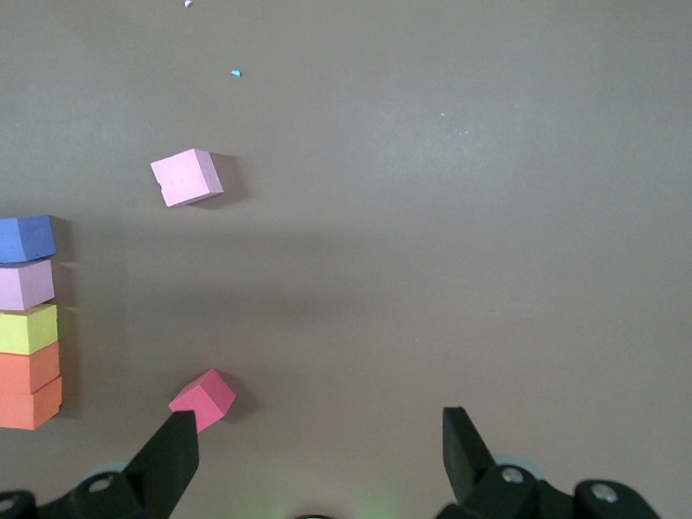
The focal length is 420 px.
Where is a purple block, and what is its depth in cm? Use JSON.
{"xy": [25, 281], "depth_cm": 58.5}
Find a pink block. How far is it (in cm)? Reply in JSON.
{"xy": [208, 395], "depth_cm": 60.0}
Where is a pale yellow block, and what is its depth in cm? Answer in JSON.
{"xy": [27, 330], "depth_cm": 59.2}
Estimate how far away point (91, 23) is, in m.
0.57
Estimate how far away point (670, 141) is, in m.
0.56
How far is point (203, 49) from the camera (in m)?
0.57
